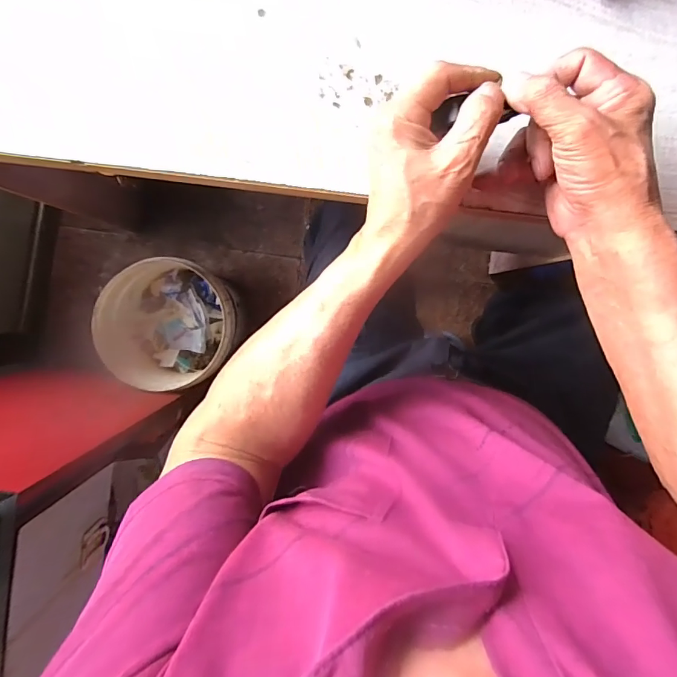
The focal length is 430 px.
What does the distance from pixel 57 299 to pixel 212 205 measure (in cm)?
47.2

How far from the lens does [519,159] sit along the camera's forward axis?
0.938ft

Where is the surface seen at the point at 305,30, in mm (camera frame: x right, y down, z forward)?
(-26, -250, 317)

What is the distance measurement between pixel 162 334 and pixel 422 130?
34.44 inches

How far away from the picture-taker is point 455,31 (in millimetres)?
315

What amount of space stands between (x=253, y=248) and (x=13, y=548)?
2.523 feet

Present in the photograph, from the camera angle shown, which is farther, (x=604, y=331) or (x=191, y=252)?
(x=191, y=252)

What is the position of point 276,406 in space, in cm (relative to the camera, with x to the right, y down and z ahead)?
(-4.6, 4.6, 33.0)

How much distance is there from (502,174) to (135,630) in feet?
1.117

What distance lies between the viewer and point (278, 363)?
324 mm

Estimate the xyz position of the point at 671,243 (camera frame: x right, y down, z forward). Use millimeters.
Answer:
(194, -57, 240)

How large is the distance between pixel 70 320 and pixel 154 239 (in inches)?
12.16

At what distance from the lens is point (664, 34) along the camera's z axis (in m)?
0.315

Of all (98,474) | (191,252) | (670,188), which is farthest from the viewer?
(191,252)

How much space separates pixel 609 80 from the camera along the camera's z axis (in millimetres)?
243

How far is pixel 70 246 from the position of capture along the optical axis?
3.566ft

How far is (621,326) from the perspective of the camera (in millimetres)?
274

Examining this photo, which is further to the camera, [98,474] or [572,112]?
[98,474]

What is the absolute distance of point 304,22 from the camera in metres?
0.316

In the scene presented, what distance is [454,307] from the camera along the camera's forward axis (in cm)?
112.8

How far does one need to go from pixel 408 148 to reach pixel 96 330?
830 mm

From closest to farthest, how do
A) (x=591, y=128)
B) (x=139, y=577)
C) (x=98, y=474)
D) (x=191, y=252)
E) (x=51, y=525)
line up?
(x=591, y=128), (x=139, y=577), (x=51, y=525), (x=98, y=474), (x=191, y=252)

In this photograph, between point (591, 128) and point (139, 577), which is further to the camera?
point (139, 577)
